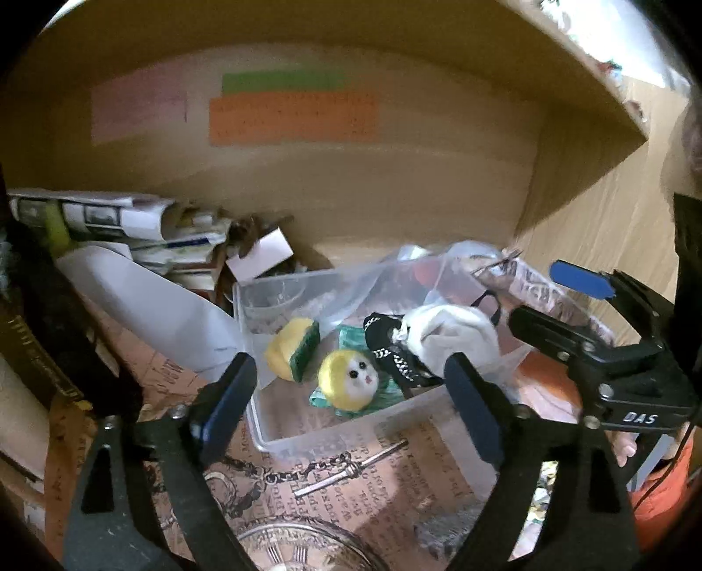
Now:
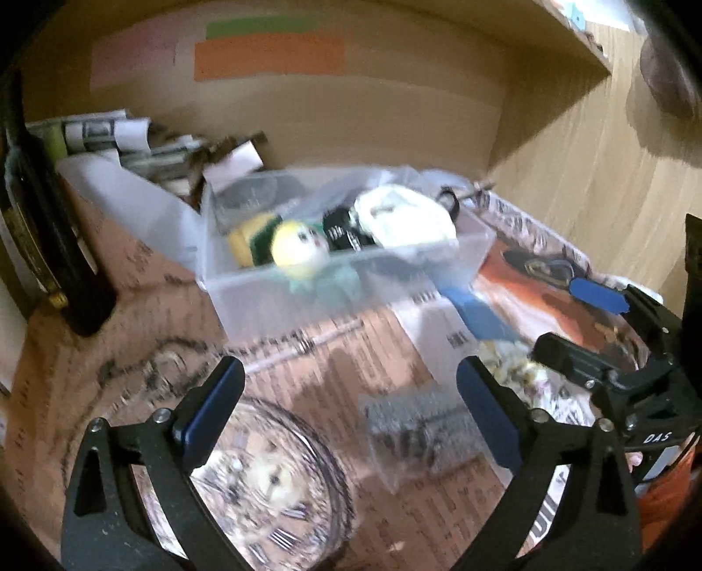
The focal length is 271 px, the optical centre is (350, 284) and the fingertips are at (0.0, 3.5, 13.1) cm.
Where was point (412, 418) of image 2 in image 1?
[454, 533]
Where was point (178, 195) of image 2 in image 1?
[202, 292]
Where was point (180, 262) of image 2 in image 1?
[211, 365]
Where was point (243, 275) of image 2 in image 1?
[296, 436]
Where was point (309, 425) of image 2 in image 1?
[363, 540]
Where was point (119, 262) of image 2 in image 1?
[145, 369]
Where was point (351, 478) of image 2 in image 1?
out of view
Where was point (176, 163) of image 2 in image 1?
[197, 262]
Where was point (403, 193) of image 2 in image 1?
[452, 310]
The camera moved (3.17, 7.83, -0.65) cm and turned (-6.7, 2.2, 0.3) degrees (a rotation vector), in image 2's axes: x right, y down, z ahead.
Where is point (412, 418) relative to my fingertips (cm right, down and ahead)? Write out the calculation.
Match in image 1: (454, 533)
Lens distortion: too large to triangulate
Depth by eye ≈ 14.5 cm
Right of the camera ≈ 3.7 cm
Down from the camera ≈ 8.0 cm
Offset = (right, down, depth) − fingertips = (3.7, 8.0, 14.5) − (0.0, 3.5, 13.1) = (3.7, 4.5, 1.4) cm
Between the fingers? no
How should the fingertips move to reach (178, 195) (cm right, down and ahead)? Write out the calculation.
Match in image 1: (202, 292)
Lens distortion: too large to triangulate
Depth by eye ≈ 24.7 cm
Right of the camera ≈ -19.3 cm
Down from the camera ≈ -10.0 cm
Offset = (right, down, depth) − fingertips = (-19.3, -10.0, 24.7) − (0.0, 3.5, 13.1) = (-19.3, -13.5, 11.6) cm
Between the fingers? no
